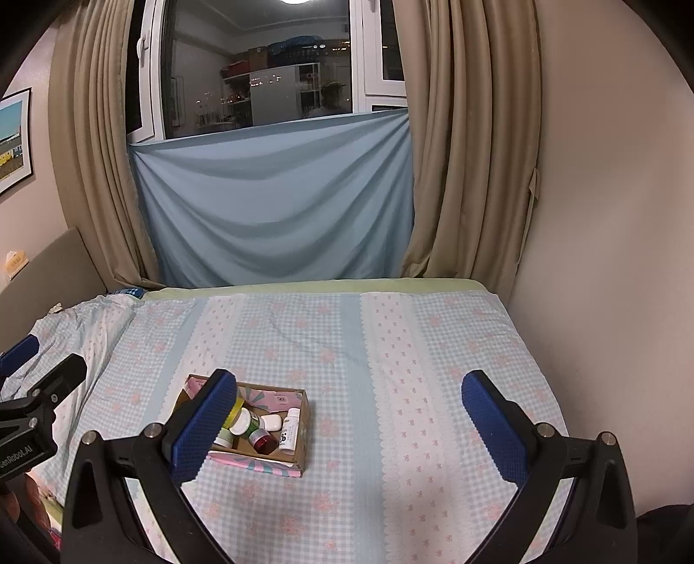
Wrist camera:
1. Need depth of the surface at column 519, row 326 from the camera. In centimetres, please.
100.9 centimetres.
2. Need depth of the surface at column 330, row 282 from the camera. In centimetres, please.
103.3 centimetres.
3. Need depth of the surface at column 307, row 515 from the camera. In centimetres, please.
40.7 centimetres.
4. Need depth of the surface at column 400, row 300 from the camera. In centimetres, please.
93.0 centimetres.
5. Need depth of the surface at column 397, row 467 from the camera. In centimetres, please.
49.2 centimetres.
